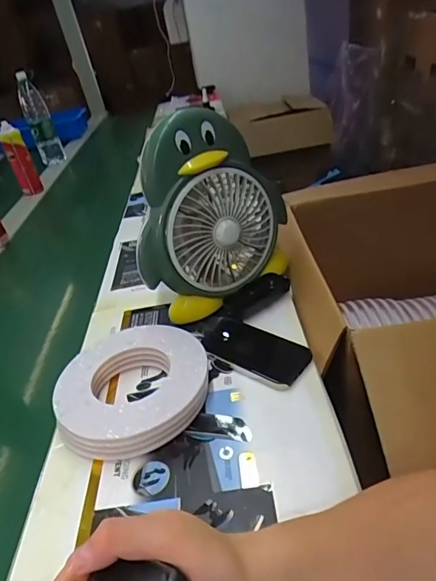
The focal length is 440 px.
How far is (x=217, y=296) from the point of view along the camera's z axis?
2.278 ft

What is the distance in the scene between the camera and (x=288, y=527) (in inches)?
11.31

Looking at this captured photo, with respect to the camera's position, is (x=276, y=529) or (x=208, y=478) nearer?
(x=276, y=529)

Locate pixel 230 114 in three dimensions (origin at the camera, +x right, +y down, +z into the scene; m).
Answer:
(0.061, -0.877, 2.206)

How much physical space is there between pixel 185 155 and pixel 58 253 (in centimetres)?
117.3

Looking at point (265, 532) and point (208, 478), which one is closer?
point (265, 532)

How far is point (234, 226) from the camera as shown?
65.9 cm

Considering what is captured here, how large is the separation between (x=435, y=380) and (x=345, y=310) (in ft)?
1.273

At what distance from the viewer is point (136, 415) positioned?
0.548 meters

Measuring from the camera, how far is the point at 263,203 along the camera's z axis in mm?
710

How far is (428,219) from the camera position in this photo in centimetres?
97.3

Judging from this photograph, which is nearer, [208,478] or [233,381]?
[208,478]

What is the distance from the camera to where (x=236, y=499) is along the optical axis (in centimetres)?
44.3

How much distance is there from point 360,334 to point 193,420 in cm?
22.5

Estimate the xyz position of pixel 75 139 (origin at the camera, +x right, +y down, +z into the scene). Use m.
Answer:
(-0.691, -0.731, 2.135)

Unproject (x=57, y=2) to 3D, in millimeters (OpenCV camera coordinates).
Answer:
(-836, -1497, 2297)

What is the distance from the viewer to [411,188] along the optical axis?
0.881m

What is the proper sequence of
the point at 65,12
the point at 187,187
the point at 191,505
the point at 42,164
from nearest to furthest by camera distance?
the point at 191,505
the point at 187,187
the point at 42,164
the point at 65,12

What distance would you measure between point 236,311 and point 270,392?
0.174 meters

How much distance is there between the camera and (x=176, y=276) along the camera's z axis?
65.8cm

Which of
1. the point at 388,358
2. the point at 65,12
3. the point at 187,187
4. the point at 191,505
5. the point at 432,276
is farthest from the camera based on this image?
the point at 65,12

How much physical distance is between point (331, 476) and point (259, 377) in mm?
161

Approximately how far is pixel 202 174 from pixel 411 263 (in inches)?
28.11
